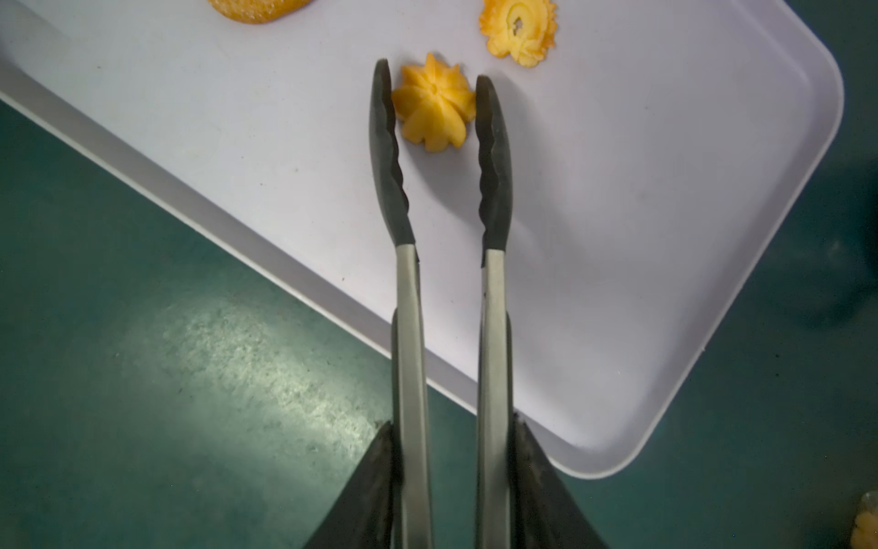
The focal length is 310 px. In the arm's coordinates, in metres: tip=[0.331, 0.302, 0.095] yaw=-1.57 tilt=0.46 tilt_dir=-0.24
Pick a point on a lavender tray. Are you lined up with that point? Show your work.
Lavender tray: pixel (666, 239)
Where the gripper would land: (436, 367)
Error right in the picture ≈ 0.135 m
Error up in the picture ≈ 0.066 m
Picture right, in the arm's axes = (cos(yaw), sin(yaw)) = (cos(-1.57), sin(-1.57)) = (0.001, -1.000)
Picture up, in the arm's axes = (-sin(yaw), cos(yaw)) = (1.000, 0.001)
Move = error right × picture right + error up × picture up = 0.135 × (0.001, -1.000) + 0.066 × (1.000, 0.001) = (0.066, -0.135) m
New position = tip + move = (0.331, 0.302) + (0.066, -0.135) = (0.397, 0.167) m
Length of the move = √(0.066² + (-0.135)²) = 0.150 m
Lined up (within 0.02 m)? 0.150 ≥ 0.02, so no
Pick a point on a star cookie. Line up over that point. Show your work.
Star cookie: pixel (435, 101)
Where the gripper would land: (436, 367)
Error right in the picture ≈ -0.003 m
Error up in the picture ≈ 0.125 m
Picture right, in the arm's axes = (cos(yaw), sin(yaw)) = (cos(-1.57), sin(-1.57)) = (0.001, -1.000)
Picture up, in the arm's axes = (-sin(yaw), cos(yaw)) = (1.000, 0.001)
Move = error right × picture right + error up × picture up = -0.003 × (0.001, -1.000) + 0.125 × (1.000, 0.001) = (0.125, 0.003) m
New position = tip + move = (0.331, 0.302) + (0.125, 0.003) = (0.456, 0.305) m
Length of the move = √(0.125² + 0.003²) = 0.125 m
Lined up already (within 0.02 m)? 0.125 ≥ 0.02, so no
